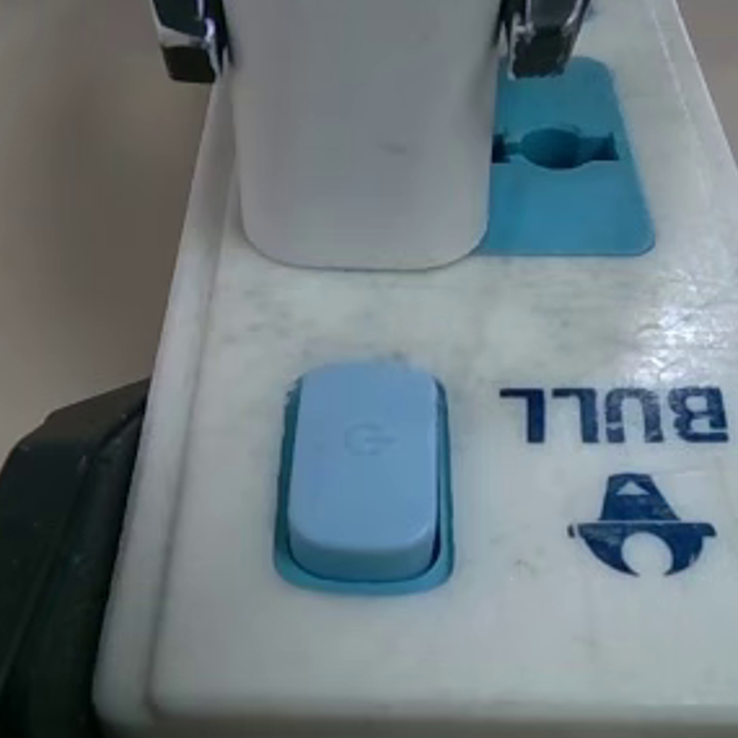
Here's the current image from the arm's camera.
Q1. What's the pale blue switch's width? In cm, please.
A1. 1.1cm.

